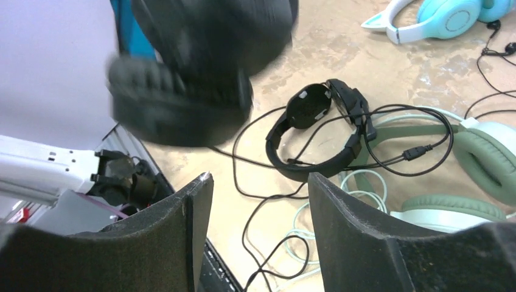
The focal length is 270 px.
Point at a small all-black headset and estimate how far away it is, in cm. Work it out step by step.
Location: (308, 104)
Endpoints: (279, 172), (359, 92)
Size in the image = √((359 − 279)² + (172 − 92)²) = 113 px
True size ≈ 17.9 cm
Depth = focal length × true size ÷ size in the image = 270 × 17.9 ÷ 113 = 42.8 cm
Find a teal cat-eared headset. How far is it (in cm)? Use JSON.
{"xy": [446, 17], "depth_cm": 41.1}
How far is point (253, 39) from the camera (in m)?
0.14
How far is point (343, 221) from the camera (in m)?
0.09
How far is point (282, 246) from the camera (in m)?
0.43
